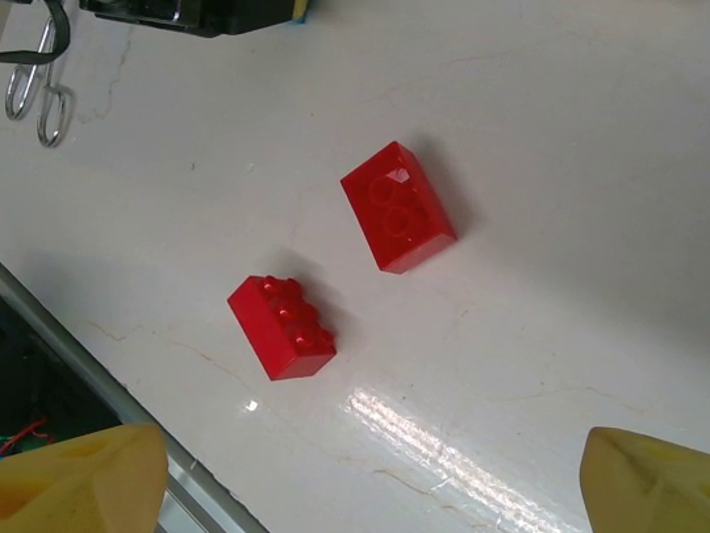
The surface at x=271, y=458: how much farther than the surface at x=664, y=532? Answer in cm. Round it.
20
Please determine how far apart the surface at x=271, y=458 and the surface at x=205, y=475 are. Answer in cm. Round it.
5
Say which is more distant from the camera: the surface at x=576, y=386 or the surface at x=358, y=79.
surface at x=358, y=79
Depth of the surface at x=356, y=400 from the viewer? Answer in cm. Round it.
25
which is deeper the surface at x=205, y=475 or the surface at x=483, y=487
surface at x=205, y=475
